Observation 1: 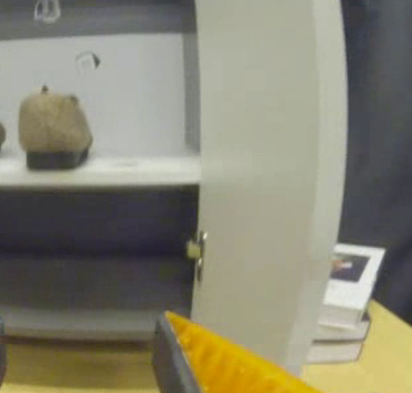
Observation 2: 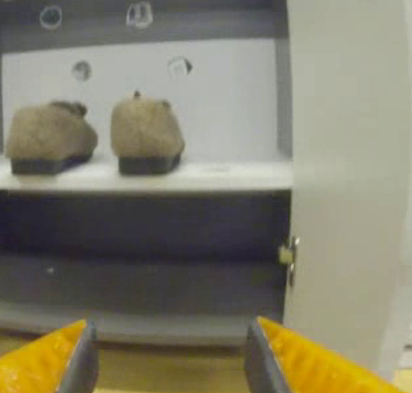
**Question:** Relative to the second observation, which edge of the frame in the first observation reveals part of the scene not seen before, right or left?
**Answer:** right

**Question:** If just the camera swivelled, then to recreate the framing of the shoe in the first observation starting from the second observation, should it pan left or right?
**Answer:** right

